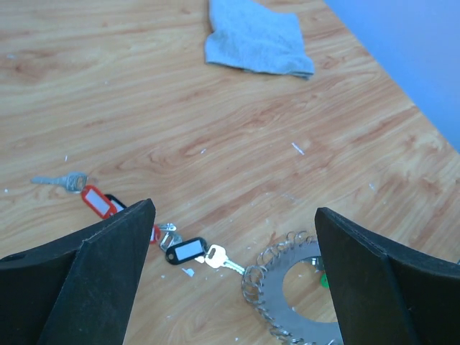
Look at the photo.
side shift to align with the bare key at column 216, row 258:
Left 0.8 inches.
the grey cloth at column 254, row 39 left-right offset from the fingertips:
Right 1.1 inches.
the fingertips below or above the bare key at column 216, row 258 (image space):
Above.
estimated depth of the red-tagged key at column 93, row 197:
11.9 inches.
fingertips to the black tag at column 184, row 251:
7.4 inches.
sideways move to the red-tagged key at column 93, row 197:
Left 6.1 inches.
